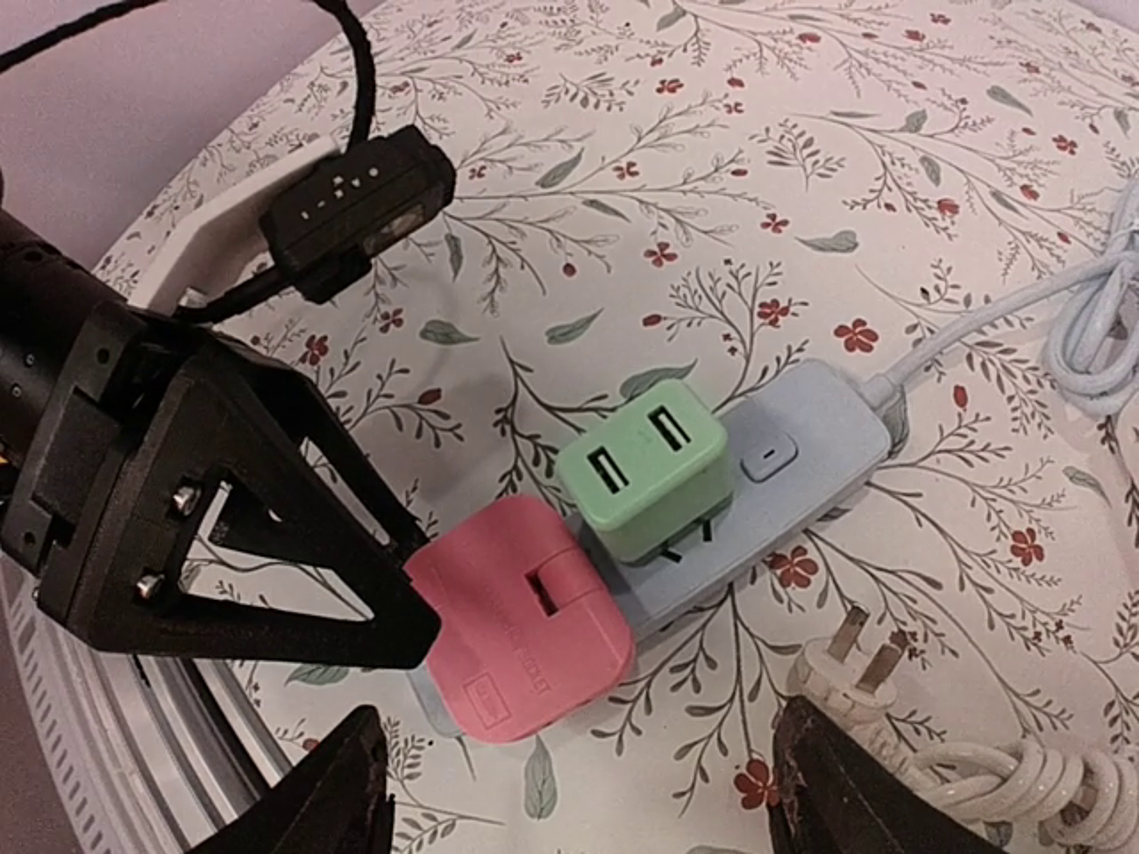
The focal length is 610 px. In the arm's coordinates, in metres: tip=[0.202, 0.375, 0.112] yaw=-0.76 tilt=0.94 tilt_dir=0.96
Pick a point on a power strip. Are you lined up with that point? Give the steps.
Power strip: pixel (808, 440)
Spot straight below the gripper: (642, 727)
Offset right in the image ~ 0.061 m
Offset up in the image ~ 0.082 m
Image right, in the arm's axes = (cos(yaw), sin(yaw)) = (cos(-0.76), sin(-0.76)) = (0.725, -0.689)
Image up, in the arm's axes = (-sin(yaw), cos(yaw)) = (0.689, 0.725)
Move = offset right * image right + offset up * image up = 0.061 * (0.725, -0.689) + 0.082 * (0.689, 0.725) = (0.101, 0.017) m
Goal = tip + move = (0.202, 0.375) + (0.101, 0.017) = (0.303, 0.392) m
Length of the move = sqrt(0.101**2 + 0.017**2) = 0.102 m
Lined up (within 0.02 m)? 0.102 >= 0.02, so no
